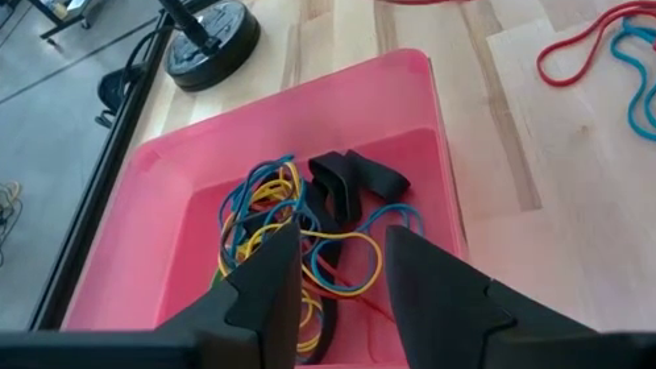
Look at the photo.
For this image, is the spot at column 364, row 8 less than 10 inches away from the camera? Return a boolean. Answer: false
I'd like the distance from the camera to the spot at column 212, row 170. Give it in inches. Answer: 14 inches
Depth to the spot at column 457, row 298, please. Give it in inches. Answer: 3 inches
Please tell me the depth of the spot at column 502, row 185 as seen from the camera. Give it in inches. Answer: 10 inches
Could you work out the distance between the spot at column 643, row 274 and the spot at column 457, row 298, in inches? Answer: 7 inches
